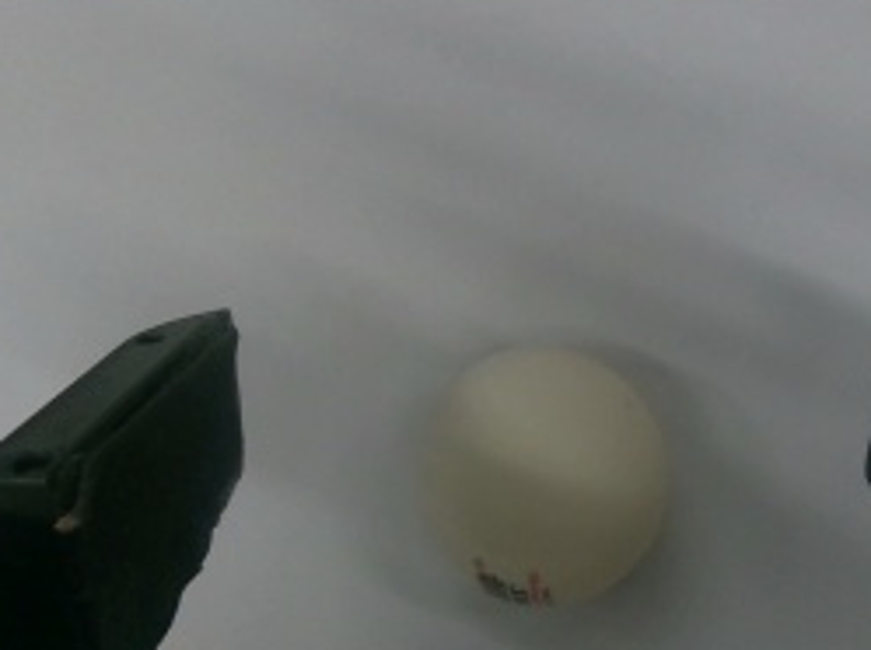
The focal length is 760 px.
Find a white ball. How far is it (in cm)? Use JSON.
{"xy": [543, 477], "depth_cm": 10.8}
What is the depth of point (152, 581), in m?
0.071
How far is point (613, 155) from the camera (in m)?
0.160
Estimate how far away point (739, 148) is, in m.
0.161
